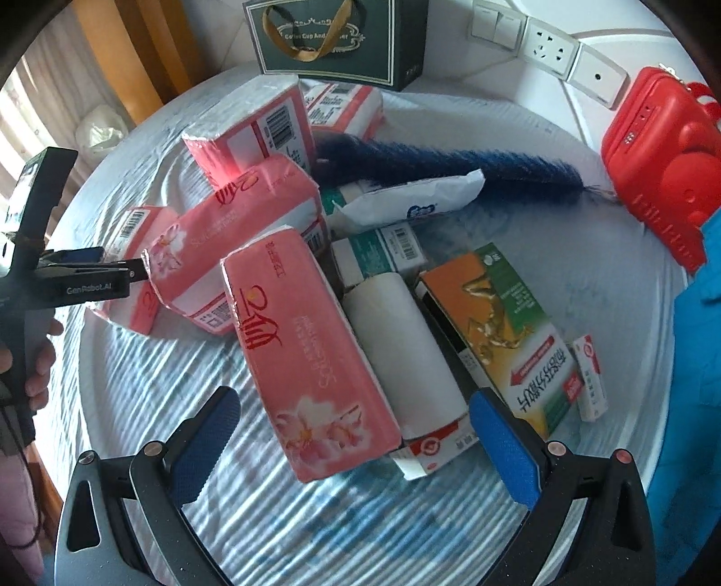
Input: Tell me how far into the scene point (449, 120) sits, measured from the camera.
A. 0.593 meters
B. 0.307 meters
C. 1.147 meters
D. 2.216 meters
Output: B. 0.307 meters
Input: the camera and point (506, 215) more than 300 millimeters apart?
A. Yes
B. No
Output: B. No
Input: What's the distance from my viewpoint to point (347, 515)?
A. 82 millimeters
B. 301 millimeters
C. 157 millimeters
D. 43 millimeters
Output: C. 157 millimeters
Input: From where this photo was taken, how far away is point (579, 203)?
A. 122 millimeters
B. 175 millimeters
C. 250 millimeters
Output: C. 250 millimeters
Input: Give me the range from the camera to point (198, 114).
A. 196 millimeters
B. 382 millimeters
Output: B. 382 millimeters
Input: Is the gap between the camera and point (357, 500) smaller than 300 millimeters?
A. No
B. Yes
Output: B. Yes
